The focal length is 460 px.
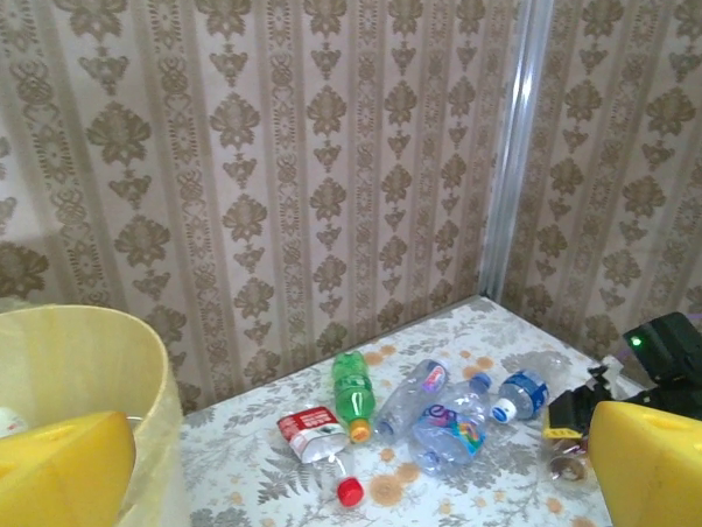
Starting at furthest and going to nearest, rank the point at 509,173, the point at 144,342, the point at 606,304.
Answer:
the point at 509,173
the point at 606,304
the point at 144,342

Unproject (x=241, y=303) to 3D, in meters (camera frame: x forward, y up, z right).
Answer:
(0.707, -0.063, -0.170)

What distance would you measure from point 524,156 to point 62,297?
82.8 centimetres

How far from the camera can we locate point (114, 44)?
484mm

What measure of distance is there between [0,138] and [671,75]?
87.7 centimetres

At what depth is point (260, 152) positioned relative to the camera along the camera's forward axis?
0.629m

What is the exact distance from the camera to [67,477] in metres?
0.074

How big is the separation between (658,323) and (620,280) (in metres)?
0.346

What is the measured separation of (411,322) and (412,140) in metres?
0.385

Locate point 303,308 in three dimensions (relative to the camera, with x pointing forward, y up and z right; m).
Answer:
(0.784, -0.077, -0.081)

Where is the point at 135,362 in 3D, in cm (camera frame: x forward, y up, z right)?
(42.6, -9.3, -20.3)

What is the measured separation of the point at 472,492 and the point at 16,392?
54.1 centimetres

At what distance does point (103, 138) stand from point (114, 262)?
15.5 cm

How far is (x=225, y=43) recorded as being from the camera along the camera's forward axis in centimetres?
54.8

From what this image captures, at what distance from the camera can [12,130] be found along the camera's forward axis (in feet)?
1.515

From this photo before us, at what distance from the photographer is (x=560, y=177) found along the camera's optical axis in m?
0.860

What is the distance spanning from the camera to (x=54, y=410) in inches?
18.48

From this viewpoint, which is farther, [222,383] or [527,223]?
[527,223]

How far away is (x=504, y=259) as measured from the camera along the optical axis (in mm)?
1017

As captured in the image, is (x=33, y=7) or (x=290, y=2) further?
(x=290, y=2)

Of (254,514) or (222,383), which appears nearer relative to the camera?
(254,514)

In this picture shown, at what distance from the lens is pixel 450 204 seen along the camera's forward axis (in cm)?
89.9

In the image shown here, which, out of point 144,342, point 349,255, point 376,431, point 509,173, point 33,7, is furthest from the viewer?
point 509,173
